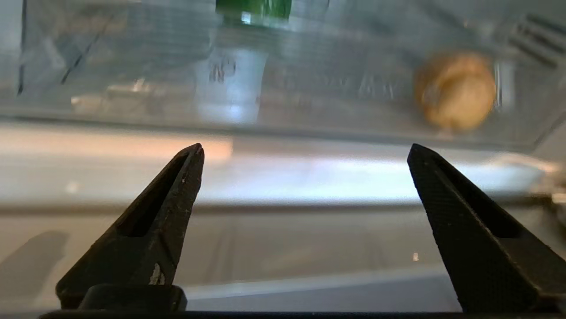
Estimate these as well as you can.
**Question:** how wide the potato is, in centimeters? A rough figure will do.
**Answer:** 7 centimetres

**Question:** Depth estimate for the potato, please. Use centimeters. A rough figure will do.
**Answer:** 25 centimetres

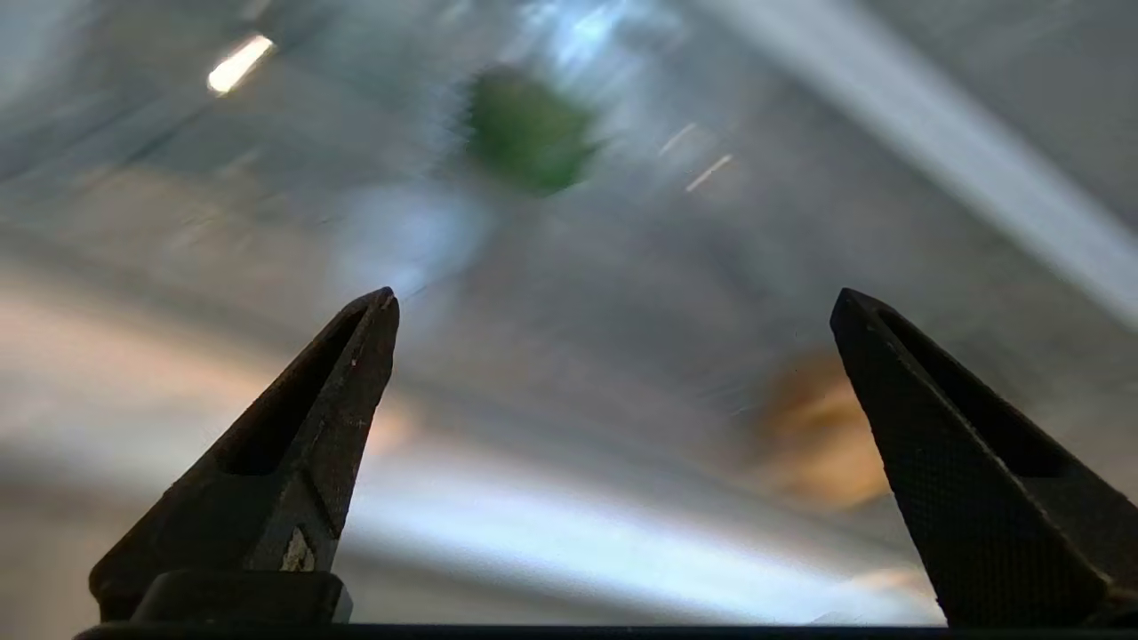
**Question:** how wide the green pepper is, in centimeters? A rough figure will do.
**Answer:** 4 centimetres

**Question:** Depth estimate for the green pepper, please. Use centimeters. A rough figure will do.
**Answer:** 17 centimetres

